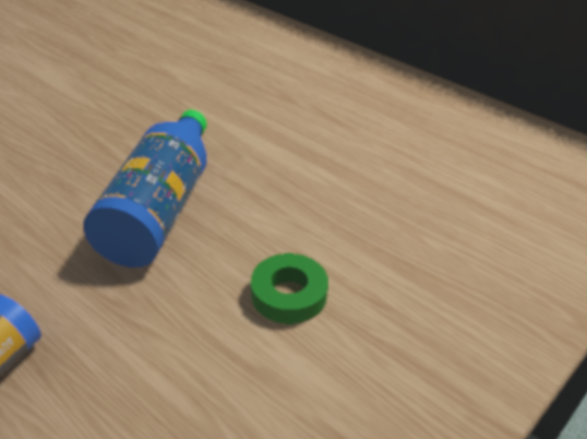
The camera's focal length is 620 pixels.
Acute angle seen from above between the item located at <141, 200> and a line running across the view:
77°
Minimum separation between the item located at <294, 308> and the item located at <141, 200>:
8.5 centimeters
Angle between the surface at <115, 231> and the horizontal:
90°
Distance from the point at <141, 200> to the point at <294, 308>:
16.2 centimeters
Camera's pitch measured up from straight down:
50°
